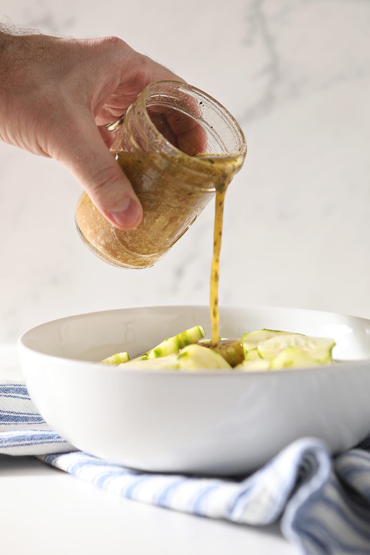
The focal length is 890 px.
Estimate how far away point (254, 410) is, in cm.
38.3
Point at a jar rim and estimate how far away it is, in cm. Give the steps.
Position in the image: (162, 138)
Endpoints: (129, 106), (245, 142)
Span in pixels = sqrt((245 - 129)^2 + (142 - 106)^2) = 121 px
Actual span ≈ 6.7 cm
Depth = focal length * actual span / span in pixels = 890 * 6.7 / 121 = 49.3 cm
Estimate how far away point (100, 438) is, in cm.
40.3
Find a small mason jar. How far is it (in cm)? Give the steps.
Position in the image: (165, 171)
Endpoints: (112, 262), (207, 94)
Span in pixels = sqrt((207 - 112)^2 + (262 - 94)^2) = 193 px
Actual span ≈ 10.9 cm
Depth = focal length * actual span / span in pixels = 890 * 10.9 / 193 = 50.3 cm
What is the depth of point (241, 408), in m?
0.38
